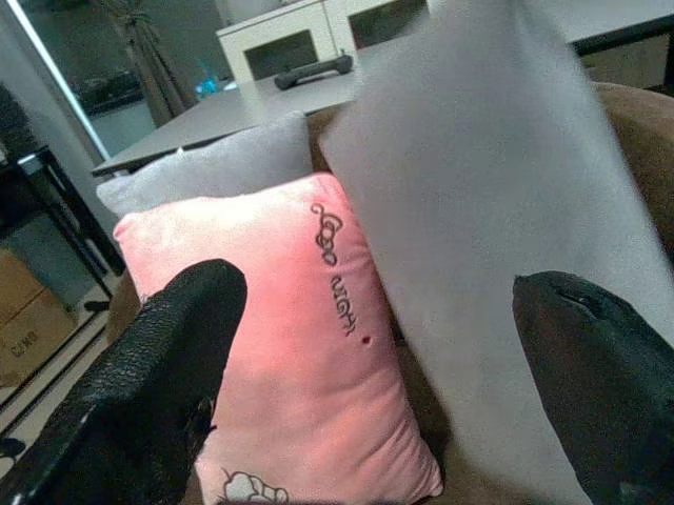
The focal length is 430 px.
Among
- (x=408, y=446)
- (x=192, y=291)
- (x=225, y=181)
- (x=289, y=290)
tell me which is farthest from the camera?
(x=225, y=181)

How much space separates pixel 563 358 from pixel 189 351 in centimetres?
6.8

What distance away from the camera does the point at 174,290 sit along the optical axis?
0.253 feet

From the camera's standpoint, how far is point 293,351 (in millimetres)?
406

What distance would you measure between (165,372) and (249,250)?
0.350m

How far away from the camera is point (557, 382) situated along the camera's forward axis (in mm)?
82

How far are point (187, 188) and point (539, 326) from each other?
1.649 feet

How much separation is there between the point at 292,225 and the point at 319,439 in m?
0.212

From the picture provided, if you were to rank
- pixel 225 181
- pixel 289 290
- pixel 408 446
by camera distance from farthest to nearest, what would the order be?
pixel 225 181 > pixel 408 446 > pixel 289 290

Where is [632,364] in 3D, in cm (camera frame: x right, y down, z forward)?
(4.4, 1.7, 6.5)

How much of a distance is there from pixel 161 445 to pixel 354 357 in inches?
14.31

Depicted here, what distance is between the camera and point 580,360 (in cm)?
7.5

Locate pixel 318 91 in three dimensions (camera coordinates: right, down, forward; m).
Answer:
(-0.051, -0.346, 0.922)

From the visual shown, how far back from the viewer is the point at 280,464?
425mm

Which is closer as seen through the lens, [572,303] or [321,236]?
[572,303]

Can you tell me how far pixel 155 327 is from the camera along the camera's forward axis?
6.7 cm

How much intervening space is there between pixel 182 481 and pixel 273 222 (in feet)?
1.152

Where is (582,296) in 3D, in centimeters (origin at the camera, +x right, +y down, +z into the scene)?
(4.5, 0.8, 7.9)

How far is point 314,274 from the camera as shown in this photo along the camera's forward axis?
40.6cm

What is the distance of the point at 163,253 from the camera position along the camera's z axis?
422mm

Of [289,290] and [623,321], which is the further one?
[289,290]

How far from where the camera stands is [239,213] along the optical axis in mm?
422

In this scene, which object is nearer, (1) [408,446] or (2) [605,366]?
(2) [605,366]
